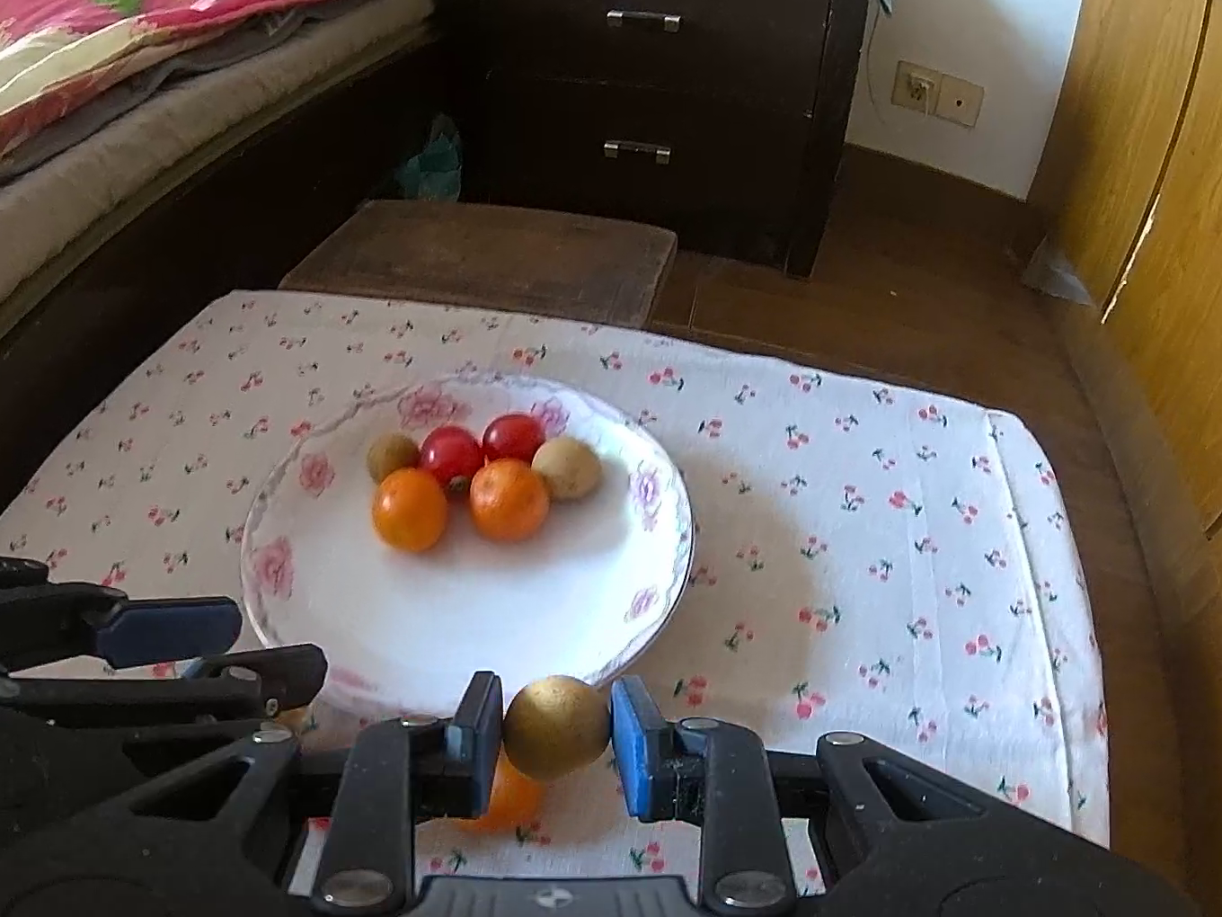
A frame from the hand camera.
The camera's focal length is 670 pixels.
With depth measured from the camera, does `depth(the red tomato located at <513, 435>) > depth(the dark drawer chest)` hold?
No.
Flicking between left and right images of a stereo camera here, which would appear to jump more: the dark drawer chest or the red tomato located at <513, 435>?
The red tomato.
